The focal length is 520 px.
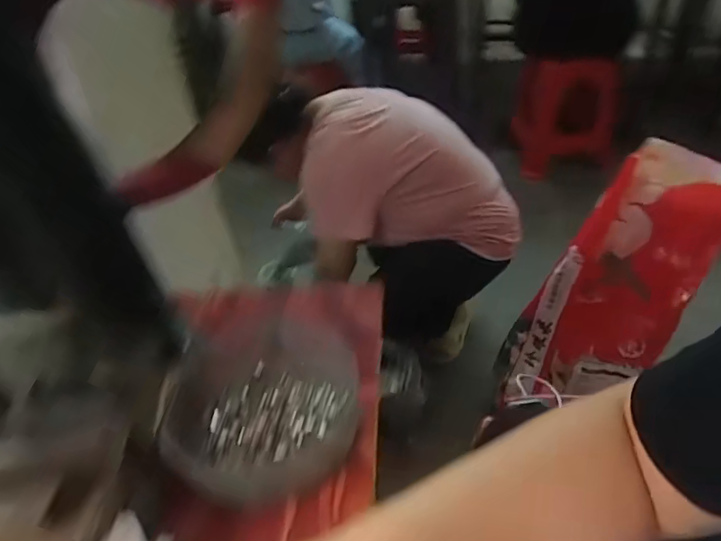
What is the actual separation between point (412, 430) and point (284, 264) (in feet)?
2.399

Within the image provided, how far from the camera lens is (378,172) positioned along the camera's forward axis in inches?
49.76

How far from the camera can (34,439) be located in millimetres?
283

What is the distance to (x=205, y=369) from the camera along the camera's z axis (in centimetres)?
45.9

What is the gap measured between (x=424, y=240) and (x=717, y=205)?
0.583 metres

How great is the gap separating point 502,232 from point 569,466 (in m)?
0.985

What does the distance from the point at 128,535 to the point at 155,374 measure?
116 mm

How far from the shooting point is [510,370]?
1183 millimetres

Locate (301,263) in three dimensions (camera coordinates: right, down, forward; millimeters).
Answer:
(-186, -22, 1722)

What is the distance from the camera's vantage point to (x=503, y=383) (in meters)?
1.189

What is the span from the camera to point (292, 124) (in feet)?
4.079

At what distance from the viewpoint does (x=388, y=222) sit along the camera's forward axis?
1.136 m

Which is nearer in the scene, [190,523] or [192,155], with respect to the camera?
[190,523]

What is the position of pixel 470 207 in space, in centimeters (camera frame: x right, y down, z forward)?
(25.4, -14.5, 119.0)

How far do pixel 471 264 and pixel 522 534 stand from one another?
93.8 centimetres

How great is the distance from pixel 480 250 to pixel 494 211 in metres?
0.100

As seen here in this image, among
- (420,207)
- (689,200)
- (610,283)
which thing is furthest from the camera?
(420,207)

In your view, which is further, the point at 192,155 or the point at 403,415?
the point at 403,415

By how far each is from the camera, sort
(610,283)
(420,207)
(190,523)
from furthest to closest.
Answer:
(420,207)
(610,283)
(190,523)

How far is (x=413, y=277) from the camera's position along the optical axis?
1.189 meters

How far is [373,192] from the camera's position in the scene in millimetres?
1357

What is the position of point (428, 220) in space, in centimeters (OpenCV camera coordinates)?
(15.3, -11.2, 115.7)

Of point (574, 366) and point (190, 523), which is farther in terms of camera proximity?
point (574, 366)
